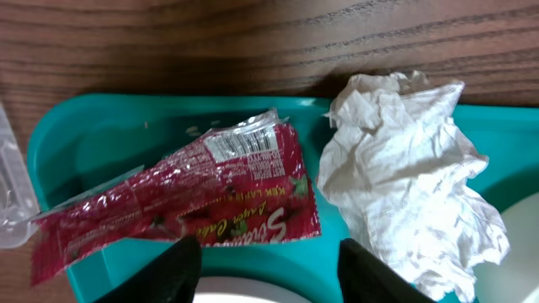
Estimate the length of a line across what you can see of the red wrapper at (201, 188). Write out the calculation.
Real size ≈ 13.2 cm
Endpoints: (47, 215), (305, 171)
Size in pixels = √((305 − 47)² + (215 − 171)²) = 262 px
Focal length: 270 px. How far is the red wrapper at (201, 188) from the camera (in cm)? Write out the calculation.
Distance = focal length × real size / size in pixels = 270 × 13.2 / 262 = 13.6 cm
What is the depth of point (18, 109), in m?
0.143
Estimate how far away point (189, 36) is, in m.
0.125
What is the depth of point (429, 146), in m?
0.100
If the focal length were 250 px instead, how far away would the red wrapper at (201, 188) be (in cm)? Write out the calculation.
Distance = focal length × real size / size in pixels = 250 × 13.2 / 262 = 12.6 cm
